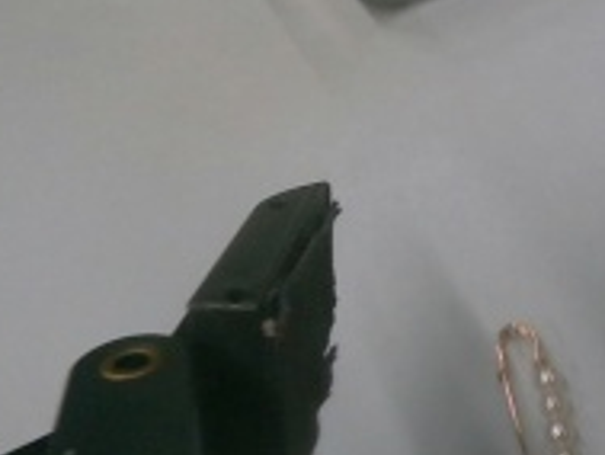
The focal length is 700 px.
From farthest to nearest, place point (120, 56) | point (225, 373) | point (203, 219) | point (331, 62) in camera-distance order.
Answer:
point (120, 56) → point (331, 62) → point (203, 219) → point (225, 373)

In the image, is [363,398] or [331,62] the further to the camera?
[331,62]

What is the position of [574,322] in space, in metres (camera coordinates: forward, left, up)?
(0.145, -0.059, -0.021)

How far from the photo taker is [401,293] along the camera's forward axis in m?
0.160

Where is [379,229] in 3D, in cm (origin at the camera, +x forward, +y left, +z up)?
(17.1, -1.9, 0.0)

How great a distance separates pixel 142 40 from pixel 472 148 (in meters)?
0.119

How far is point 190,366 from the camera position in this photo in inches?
2.87

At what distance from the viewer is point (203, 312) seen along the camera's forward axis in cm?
7.5

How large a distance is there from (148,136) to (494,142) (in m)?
0.099

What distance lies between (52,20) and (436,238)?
0.163 meters

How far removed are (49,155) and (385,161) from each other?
0.324 feet

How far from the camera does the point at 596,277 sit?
149 mm

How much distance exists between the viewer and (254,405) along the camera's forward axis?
7.6 centimetres

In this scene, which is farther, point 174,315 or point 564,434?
point 174,315

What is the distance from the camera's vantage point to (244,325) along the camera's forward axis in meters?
0.074

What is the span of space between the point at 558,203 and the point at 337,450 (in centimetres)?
7.7

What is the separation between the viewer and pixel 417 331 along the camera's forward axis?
0.503ft

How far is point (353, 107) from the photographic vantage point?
196 millimetres

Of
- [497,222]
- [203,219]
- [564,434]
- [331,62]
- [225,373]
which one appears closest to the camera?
[225,373]

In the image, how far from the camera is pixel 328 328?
0.318 ft

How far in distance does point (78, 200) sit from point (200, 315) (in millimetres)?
137

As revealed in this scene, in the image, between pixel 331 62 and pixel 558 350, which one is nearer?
pixel 558 350

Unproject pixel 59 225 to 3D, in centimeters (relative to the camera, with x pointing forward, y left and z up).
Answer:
(19.7, 6.3, 0.1)
